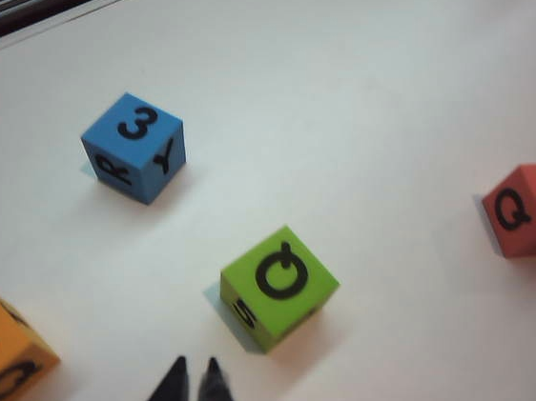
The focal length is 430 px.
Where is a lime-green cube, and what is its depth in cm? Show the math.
Location: (278, 283)
Edges: (237, 316), (312, 254)
Apparent size = sqrt((312 - 237)**2 + (316 - 254)**2) = 97 px
Actual size ~ 6.2 cm
Depth = focal length * actual size / apparent size = 430 * 6.2 / 97 = 27.5 cm
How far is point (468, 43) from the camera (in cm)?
43.8
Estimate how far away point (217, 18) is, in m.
0.437
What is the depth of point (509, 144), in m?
0.377
